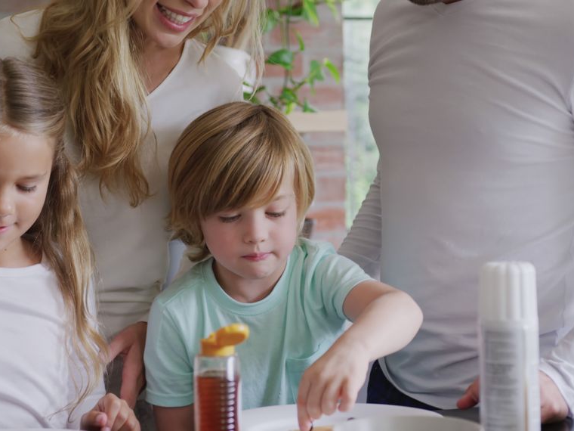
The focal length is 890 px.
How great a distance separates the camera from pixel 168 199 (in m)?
1.48

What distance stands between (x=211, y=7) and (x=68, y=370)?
62 cm

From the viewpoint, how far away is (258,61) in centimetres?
174

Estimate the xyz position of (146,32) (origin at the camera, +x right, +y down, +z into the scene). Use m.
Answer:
(-0.23, -0.30, 1.43)

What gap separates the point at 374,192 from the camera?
158 cm

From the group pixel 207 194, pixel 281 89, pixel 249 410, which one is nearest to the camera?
pixel 249 410

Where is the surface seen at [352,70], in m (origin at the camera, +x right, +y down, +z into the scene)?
(0.25, -0.56, 3.42)

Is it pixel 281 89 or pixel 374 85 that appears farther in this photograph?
pixel 281 89

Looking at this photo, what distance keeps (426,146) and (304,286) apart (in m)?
0.28

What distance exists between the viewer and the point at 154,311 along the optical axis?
134cm

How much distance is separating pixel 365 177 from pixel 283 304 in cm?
217

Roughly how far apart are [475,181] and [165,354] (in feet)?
1.69

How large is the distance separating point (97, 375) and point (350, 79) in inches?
88.9

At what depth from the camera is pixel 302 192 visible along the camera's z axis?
138cm

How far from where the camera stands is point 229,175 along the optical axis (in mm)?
1297

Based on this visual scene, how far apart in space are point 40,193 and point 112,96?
0.20 metres

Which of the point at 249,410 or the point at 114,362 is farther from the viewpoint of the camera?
the point at 114,362

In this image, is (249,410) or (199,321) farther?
(199,321)

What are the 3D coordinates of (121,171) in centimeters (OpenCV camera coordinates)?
(-27, -7, 142)

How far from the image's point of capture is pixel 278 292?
1.36 m

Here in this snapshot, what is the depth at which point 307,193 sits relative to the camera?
1.40 metres

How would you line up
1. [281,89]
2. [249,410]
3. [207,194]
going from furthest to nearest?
1. [281,89]
2. [207,194]
3. [249,410]

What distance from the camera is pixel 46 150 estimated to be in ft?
4.31
